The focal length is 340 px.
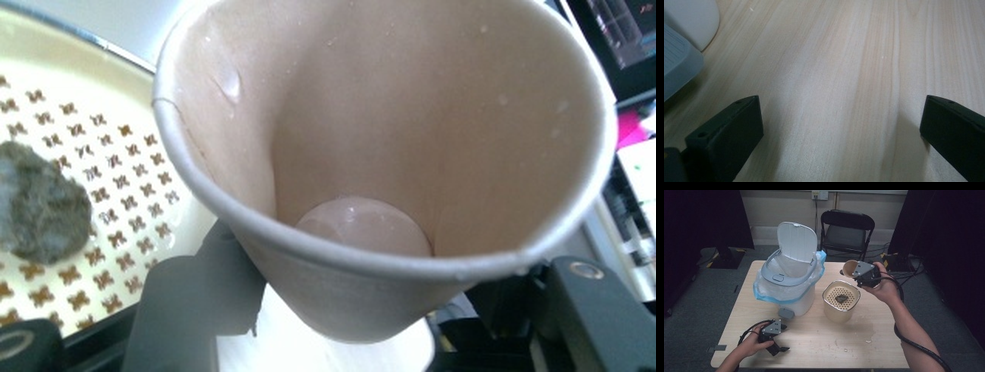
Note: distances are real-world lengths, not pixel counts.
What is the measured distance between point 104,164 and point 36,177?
0.033 meters

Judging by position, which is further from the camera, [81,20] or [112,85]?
[81,20]

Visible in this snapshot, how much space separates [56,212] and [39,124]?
0.163 ft

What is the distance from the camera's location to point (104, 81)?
16.8 cm

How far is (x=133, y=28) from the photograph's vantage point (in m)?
0.233

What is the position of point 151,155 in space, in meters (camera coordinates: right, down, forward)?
(-0.095, -0.016, 0.181)

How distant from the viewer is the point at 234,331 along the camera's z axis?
0.248ft

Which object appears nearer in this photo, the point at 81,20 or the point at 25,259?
the point at 25,259

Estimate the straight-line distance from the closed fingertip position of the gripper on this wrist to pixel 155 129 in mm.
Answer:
133

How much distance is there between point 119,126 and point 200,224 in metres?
0.066

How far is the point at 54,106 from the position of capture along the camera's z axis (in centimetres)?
15.8

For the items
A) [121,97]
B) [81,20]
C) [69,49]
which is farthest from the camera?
[81,20]

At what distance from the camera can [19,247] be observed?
0.121 m

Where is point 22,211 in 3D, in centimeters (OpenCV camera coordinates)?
(-11.4, 1.0, 12.5)

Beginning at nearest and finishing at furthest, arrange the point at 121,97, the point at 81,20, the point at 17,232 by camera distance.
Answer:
1. the point at 17,232
2. the point at 121,97
3. the point at 81,20

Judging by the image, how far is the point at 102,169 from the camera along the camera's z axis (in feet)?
0.535

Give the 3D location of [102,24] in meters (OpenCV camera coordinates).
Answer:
(-0.148, -0.106, 0.219)

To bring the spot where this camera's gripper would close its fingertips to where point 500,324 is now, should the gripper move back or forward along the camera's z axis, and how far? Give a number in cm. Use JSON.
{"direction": "back", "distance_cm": 3.8}

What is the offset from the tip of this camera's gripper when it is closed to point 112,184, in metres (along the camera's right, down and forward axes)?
(-0.114, -0.007, 0.052)

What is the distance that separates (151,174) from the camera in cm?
17.8

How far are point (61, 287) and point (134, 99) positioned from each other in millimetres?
96

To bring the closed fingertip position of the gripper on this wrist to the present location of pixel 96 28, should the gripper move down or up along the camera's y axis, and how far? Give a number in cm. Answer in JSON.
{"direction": "up", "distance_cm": 11.0}

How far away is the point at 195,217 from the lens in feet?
0.600

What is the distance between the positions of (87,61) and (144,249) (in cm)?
9.3

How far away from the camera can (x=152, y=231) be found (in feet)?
0.554

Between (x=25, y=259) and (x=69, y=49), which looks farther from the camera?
(x=69, y=49)
